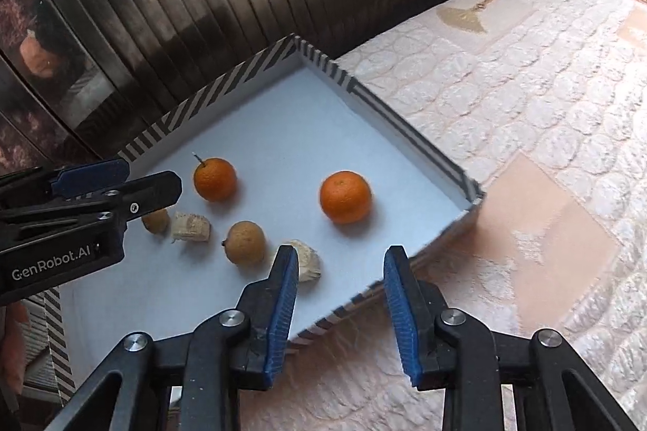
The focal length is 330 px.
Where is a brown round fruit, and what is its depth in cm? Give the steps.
Pixel: (244, 243)
Edge pixels: (238, 221), (249, 264)
Span in pixels = √((249 − 238)² + (264 − 221)²) = 44 px
Physical span ≈ 2.7 cm
Distance from the camera = focal length × physical span / span in pixels = 330 × 2.7 / 44 = 20.3 cm
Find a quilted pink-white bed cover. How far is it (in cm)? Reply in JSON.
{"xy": [570, 169], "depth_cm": 18.4}
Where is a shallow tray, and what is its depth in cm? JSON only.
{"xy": [402, 127], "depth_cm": 20.1}
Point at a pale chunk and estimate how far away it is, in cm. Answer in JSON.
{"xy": [191, 227], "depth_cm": 20.1}
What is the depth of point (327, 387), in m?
0.152
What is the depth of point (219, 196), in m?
0.224
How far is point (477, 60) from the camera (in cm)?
25.7
